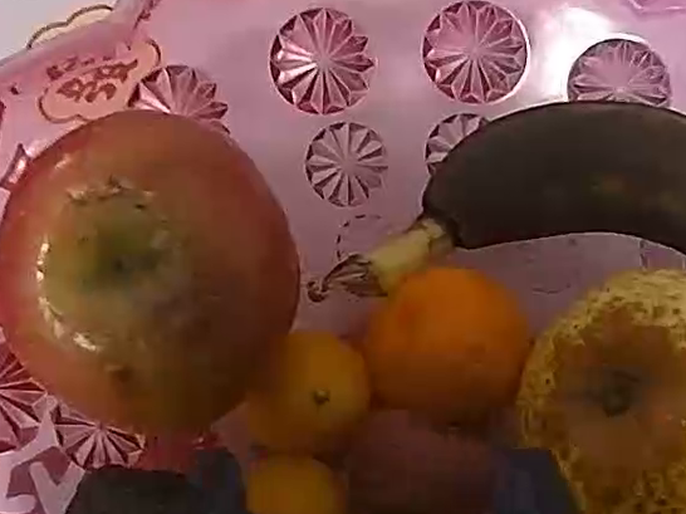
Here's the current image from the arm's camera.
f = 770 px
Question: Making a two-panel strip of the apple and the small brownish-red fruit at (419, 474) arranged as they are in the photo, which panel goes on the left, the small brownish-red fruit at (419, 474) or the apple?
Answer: The apple

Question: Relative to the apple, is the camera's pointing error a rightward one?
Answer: Yes

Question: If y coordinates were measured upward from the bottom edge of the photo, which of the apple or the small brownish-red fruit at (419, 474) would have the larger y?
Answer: The apple

